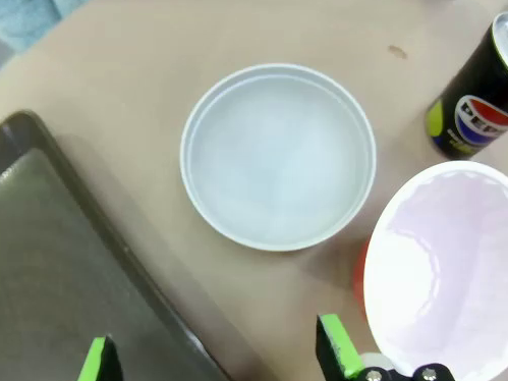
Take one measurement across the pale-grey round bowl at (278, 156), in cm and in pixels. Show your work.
Actual span ≈ 11.2 cm
Edge pixels: (179, 157), (376, 157)
Apparent span = 376 − 179 = 197 px
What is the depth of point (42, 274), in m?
0.256
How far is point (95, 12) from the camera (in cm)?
31.0
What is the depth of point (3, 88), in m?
0.307
